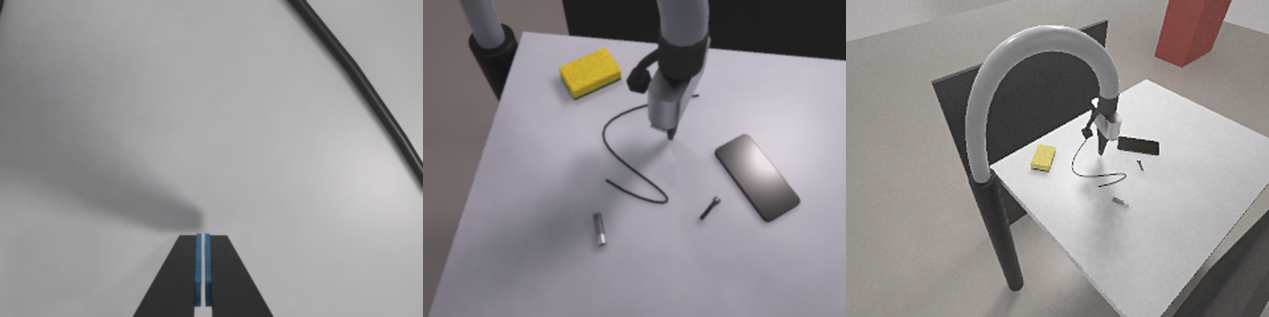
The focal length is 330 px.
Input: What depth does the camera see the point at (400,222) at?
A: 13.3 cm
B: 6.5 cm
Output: A: 13.3 cm
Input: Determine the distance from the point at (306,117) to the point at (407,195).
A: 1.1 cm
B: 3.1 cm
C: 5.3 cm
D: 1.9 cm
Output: C: 5.3 cm
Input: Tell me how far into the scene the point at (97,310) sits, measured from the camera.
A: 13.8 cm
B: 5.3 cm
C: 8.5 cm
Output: A: 13.8 cm
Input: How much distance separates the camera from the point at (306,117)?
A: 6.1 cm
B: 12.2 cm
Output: B: 12.2 cm
